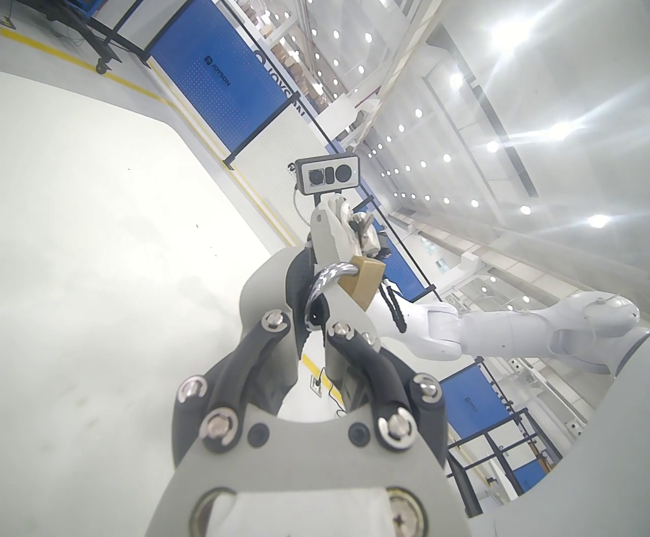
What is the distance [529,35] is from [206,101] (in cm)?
366.4

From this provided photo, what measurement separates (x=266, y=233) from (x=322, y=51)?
5.37 metres

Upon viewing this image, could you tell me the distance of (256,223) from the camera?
2.87 metres

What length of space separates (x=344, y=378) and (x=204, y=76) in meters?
3.61

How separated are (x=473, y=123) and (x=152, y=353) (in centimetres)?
531.5

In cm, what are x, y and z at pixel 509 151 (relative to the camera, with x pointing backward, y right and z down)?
(-368.7, 307.9, -186.0)

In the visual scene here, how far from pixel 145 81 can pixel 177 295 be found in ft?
10.67

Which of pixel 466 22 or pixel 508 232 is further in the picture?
pixel 508 232

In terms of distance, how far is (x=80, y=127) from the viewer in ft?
1.04

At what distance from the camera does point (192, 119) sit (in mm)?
2823

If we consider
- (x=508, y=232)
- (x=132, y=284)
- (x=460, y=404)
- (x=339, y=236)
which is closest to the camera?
(x=339, y=236)

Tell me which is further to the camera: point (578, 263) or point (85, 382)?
point (578, 263)

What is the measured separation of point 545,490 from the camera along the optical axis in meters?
0.30

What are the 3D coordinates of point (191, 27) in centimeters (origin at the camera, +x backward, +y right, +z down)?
(-246.9, -137.4, -265.3)

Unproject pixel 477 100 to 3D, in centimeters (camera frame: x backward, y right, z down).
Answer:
(-357.5, 250.1, -259.1)

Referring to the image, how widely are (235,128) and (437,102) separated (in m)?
3.77

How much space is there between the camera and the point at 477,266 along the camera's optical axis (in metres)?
5.52

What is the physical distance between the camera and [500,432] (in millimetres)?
3773

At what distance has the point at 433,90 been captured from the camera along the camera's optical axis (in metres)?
4.19

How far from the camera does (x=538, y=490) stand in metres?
0.31

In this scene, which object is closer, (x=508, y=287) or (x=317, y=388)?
(x=317, y=388)

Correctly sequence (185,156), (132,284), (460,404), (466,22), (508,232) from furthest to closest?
(508,232) > (460,404) > (466,22) > (185,156) > (132,284)

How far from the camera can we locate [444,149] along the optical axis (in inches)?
197.41
